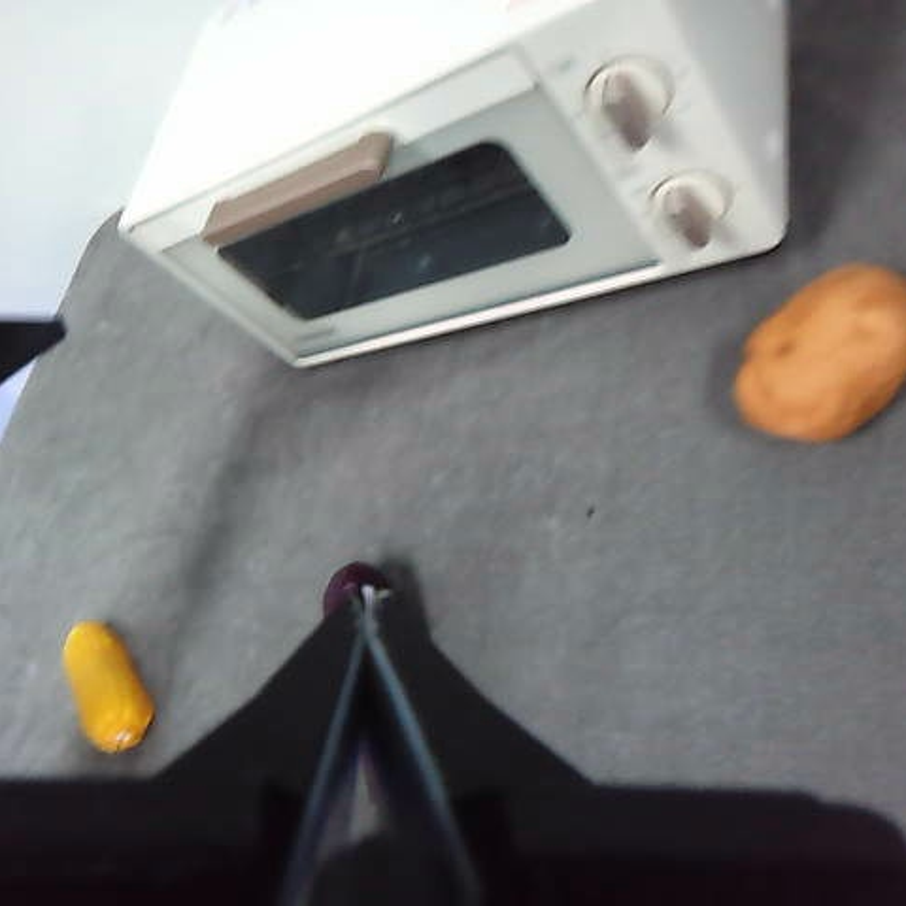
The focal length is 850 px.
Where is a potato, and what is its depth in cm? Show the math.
Pixel: (831, 352)
Opposite edges: (785, 300), (881, 412)
Apparent span = sqrt((881 - 785)**2 + (412 - 300)**2) = 148 px
Physical span ~ 6.7 cm
Distance = focal length * physical span / apparent span = 850 * 6.7 / 148 = 38.5 cm
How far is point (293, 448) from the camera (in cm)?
67.0
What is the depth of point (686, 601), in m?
0.421
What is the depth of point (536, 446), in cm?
52.2
